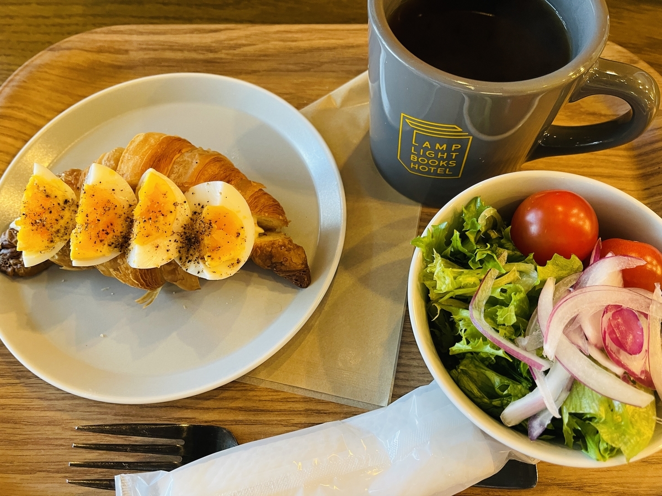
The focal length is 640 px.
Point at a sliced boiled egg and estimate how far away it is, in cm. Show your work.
Location: (44, 216)
Endpoints: (36, 264), (52, 172)
Size in pixels = sqrt((52 - 36)^2 + (264 - 172)^2) = 93 px
Real size ≈ 4.1 cm
Distance from the camera = focal length * real size / size in pixels = 640 * 4.1 / 93 = 28.2 cm
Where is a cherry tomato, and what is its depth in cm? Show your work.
Location: (555, 225)
Endpoints: (511, 226), (597, 225)
Size in pixels = sqrt((597 - 511)^2 + (226 - 225)^2) = 86 px
Real size ≈ 3.2 cm
Distance from the camera = focal length * real size / size in pixels = 640 * 3.2 / 86 = 23.8 cm
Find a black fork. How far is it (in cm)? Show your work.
Location: (176, 432)
Endpoints: (69, 462), (234, 436)
Size in pixels = sqrt((234 - 69)^2 + (462 - 436)^2) = 167 px
Real size ≈ 6.7 cm
Distance from the camera = focal length * real size / size in pixels = 640 * 6.7 / 167 = 25.7 cm
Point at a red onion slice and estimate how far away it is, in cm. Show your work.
Location: (588, 307)
Endpoints: (548, 327), (638, 293)
Size in pixels = sqrt((638 - 548)^2 + (327 - 293)^2) = 96 px
Real size ≈ 3.2 cm
Distance from the camera = focal length * real size / size in pixels = 640 * 3.2 / 96 = 21.3 cm
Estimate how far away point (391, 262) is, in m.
0.29
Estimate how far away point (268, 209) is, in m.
0.29
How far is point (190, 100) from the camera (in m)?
0.34
